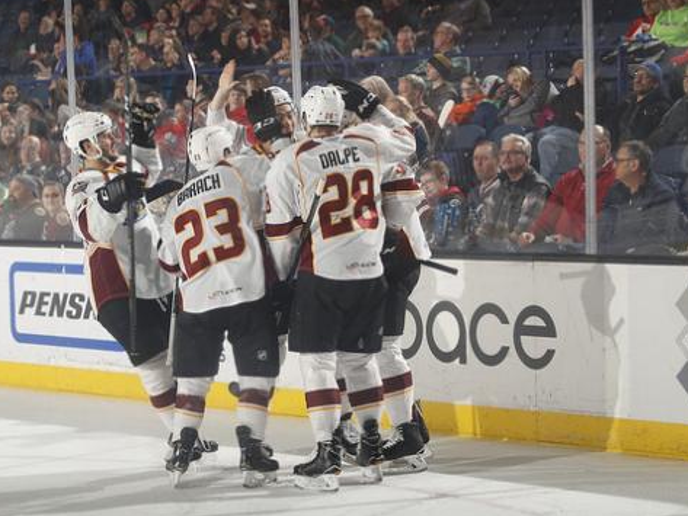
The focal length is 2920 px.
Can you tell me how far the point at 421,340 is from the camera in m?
13.6

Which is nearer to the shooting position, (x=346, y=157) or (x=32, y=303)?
(x=346, y=157)

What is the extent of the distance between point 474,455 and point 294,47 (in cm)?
320

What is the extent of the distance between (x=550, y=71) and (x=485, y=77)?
0.50 metres

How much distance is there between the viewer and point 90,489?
11680 mm

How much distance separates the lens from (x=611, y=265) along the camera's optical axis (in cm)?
1245

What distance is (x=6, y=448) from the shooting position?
13411 mm

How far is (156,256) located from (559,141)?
7.11 feet

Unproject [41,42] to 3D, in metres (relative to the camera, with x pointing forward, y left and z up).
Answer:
(17.23, 1.79, 1.27)

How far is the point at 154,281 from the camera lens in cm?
1249

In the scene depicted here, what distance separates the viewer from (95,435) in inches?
550

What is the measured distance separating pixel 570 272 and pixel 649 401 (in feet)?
2.63

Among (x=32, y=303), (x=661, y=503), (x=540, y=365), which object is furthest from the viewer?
(x=32, y=303)

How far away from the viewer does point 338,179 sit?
11.2 m

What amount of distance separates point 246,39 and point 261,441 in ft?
15.7

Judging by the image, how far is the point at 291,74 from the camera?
592 inches

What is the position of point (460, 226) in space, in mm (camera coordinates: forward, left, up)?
(14162, -563, 155)

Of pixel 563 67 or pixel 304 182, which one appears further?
pixel 563 67

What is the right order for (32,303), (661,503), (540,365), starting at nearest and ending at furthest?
(661,503) < (540,365) < (32,303)

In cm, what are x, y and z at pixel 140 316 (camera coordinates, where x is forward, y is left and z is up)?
(1242, 87, -25)

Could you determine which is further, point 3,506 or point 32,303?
point 32,303

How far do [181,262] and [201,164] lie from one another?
42cm

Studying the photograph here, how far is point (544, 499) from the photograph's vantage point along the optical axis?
10.8m
